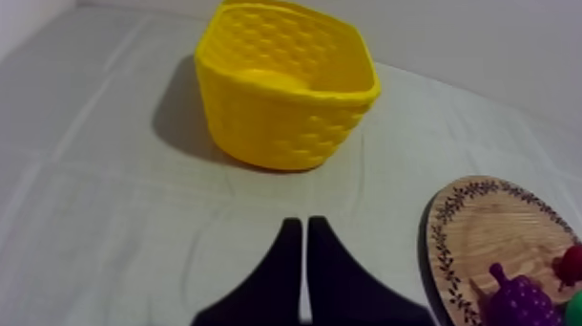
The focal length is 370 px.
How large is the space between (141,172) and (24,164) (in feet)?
0.47

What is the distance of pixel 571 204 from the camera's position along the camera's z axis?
516mm

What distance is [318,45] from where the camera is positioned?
51.4cm

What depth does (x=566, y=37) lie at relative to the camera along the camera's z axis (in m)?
0.60

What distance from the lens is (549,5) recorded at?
0.56 m

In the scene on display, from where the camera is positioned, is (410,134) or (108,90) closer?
(108,90)

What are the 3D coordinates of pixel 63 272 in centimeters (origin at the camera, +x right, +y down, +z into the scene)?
(-19.3, 9.2, 25.8)

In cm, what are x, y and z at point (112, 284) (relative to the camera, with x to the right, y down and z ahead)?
(-14.7, 9.9, 26.6)

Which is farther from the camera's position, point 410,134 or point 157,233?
point 410,134

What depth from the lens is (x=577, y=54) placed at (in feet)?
2.02

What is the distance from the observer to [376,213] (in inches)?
15.84

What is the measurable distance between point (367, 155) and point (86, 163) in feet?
1.14

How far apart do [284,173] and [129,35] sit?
0.39 meters

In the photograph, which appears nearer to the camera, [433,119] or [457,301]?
[457,301]

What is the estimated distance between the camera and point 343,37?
48.9cm

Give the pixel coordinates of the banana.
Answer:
(263,76)

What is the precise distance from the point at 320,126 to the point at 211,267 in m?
0.17

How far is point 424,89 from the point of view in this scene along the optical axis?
66.3 centimetres
